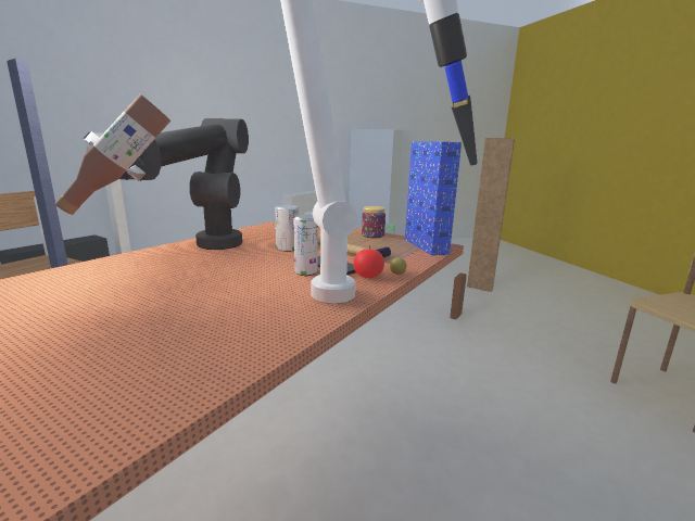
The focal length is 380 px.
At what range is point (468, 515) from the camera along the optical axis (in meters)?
1.264

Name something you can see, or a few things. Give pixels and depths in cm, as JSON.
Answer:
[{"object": "box", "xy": [432, 195], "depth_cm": 103.9}, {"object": "jar", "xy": [374, 221], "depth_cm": 122.1}, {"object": "bottle", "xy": [115, 151], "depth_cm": 63.0}, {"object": "can", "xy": [285, 227], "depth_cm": 104.2}]

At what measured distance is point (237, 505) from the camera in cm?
127.6

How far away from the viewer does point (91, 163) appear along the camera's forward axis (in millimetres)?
624

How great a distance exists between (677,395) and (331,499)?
5.934 feet

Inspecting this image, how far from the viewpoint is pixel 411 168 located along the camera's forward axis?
45.81 inches

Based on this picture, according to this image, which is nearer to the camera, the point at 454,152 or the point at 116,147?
the point at 116,147

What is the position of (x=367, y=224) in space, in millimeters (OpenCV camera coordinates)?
(65, -117, 1230)

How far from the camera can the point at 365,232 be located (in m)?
1.243

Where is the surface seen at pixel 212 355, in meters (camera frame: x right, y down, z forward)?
(-0.193, 0.135, 0.545)

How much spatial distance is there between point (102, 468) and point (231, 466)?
1235 mm

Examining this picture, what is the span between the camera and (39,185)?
1447mm

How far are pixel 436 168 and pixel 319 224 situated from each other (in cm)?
45.7

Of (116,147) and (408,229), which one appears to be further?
(408,229)

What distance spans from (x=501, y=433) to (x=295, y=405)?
35.63 inches

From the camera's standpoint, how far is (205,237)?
1.059 m

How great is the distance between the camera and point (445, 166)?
0.998m

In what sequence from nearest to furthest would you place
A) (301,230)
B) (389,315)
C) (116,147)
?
(116,147) < (301,230) < (389,315)
